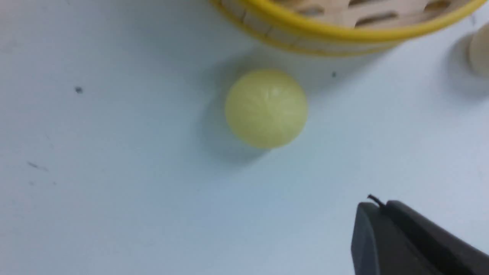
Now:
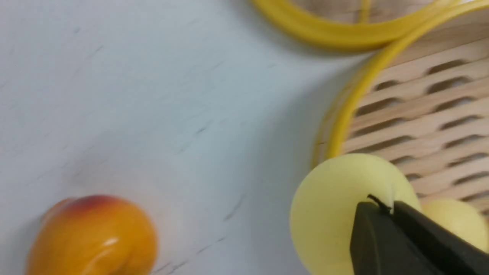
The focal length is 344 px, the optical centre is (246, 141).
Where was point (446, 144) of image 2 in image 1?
out of view
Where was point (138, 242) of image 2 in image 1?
out of view
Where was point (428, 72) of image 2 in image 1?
out of view
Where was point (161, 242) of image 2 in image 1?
out of view
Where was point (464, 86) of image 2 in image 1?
out of view
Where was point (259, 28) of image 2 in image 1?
out of view
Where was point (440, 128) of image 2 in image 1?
out of view
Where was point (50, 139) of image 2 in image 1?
out of view
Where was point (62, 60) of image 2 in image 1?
out of view
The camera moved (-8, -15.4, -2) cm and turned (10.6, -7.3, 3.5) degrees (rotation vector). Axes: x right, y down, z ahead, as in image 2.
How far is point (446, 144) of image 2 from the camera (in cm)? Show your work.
In image 1: out of view, so can't triangulate
Depth ≈ 24.8 cm
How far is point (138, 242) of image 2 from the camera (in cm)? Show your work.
In image 1: out of view, so can't triangulate
Depth ≈ 22.9 cm
